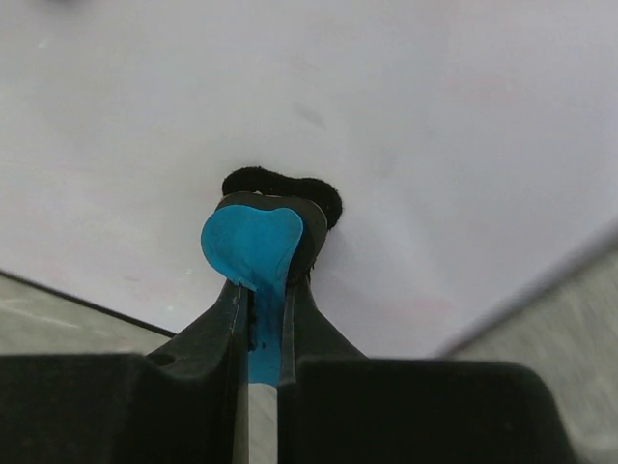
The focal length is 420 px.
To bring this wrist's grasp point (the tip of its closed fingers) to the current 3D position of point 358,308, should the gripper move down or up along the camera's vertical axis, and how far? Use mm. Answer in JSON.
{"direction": "down", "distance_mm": 26}

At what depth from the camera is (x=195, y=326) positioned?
9.6 cm

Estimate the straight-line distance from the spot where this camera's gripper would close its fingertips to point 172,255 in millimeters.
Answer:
94

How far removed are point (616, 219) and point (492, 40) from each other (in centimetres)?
13.3

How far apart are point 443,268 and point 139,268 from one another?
0.171 m

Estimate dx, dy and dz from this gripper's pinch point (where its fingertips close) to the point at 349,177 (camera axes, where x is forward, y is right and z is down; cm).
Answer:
(8.0, 3.4, -4.8)

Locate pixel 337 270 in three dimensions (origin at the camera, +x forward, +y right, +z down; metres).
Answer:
(0.237, 0.016, 0.021)

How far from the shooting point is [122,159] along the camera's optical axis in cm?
20.9

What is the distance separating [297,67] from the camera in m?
0.216

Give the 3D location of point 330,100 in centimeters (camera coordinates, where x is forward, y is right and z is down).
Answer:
(22.1, 1.1, -6.9)

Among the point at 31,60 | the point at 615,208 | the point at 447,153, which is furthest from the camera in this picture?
the point at 615,208

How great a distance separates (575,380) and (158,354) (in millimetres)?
289

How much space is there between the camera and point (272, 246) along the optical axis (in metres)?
0.120

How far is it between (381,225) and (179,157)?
116mm

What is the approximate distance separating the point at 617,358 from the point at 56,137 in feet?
1.170

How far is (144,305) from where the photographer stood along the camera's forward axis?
0.730 ft

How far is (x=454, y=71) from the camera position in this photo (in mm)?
229

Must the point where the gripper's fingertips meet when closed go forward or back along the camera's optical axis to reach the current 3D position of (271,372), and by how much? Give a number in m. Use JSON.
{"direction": "back", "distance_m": 0.022}

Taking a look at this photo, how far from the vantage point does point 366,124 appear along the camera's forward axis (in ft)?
0.742

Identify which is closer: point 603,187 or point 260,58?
point 260,58

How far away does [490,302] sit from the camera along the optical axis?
0.838 feet

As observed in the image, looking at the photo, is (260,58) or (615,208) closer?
(260,58)

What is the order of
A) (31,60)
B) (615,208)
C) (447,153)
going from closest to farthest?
1. (31,60)
2. (447,153)
3. (615,208)

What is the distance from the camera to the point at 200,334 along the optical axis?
0.293ft

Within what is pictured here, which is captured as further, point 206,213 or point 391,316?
point 391,316

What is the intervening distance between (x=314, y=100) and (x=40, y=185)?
5.78 inches

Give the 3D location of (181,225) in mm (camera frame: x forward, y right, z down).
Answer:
(219, -68, -3)
